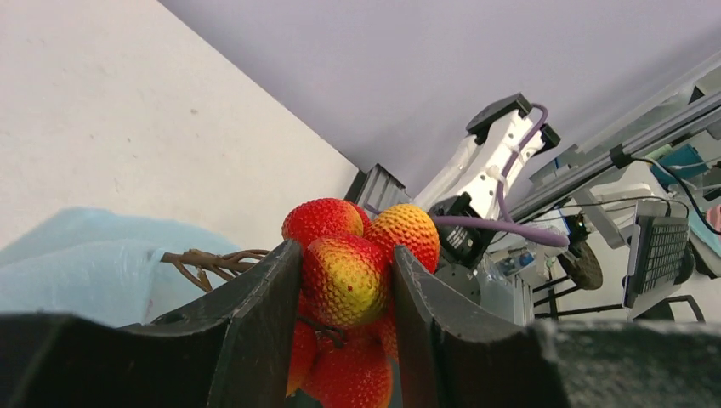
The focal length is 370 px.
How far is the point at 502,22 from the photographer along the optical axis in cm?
62.9

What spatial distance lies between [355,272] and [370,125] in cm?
72.3

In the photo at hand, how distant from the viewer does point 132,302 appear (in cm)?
44.0

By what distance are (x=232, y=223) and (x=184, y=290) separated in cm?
13.2

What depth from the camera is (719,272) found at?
206.2 cm

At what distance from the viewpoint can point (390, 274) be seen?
142 millimetres

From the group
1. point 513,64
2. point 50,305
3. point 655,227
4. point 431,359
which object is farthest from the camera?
point 513,64

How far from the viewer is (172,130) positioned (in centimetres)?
60.1

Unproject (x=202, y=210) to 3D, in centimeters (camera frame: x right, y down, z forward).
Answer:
(-23.8, 0.3, 56.2)

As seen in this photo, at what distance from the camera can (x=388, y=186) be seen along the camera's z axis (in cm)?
88.1

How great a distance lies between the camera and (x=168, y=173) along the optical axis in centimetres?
55.9

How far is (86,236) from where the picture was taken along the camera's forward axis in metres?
0.450

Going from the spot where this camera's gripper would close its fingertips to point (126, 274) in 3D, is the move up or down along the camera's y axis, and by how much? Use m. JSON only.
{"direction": "down", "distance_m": 0.064}

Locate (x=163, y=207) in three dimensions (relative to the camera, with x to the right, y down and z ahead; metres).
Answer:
(-0.281, -0.001, 0.527)

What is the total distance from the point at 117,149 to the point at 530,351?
2.046ft

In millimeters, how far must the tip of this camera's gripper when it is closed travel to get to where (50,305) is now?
419

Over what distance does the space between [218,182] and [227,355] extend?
1.909ft

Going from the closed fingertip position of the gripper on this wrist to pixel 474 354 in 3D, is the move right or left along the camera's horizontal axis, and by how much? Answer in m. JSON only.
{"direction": "right", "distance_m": 0.019}

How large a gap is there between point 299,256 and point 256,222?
49.6cm

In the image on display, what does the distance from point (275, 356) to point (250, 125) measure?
671 millimetres

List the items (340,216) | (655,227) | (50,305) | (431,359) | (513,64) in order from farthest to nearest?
(513,64)
(655,227)
(50,305)
(340,216)
(431,359)

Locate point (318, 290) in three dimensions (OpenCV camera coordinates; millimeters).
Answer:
(-15, 30, 133)

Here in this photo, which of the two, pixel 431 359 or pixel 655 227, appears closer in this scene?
pixel 431 359

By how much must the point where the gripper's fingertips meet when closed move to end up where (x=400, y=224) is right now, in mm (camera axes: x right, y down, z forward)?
(23, -10, 5)

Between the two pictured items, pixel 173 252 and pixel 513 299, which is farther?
pixel 513 299

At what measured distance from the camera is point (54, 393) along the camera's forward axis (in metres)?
0.034

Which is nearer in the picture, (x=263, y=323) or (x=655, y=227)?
(x=263, y=323)
